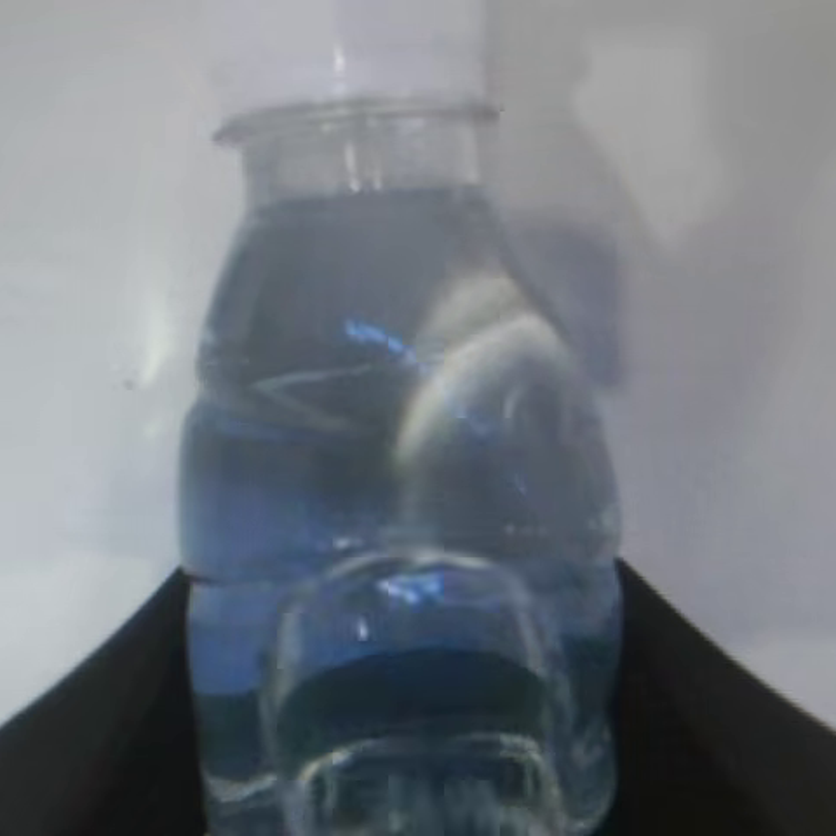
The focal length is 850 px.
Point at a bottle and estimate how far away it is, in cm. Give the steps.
Location: (413, 323)
Opposite edges: (186, 418), (595, 416)
Size in pixels = √((595 − 186)² + (418 − 416)²) = 409 px
Physical size ≈ 6.6 cm
Distance from the camera = focal length × physical size / size in pixels = 850 × 6.6 / 409 = 13.7 cm
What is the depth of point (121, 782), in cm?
7.2
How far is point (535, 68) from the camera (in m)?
0.132
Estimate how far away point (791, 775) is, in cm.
6.9
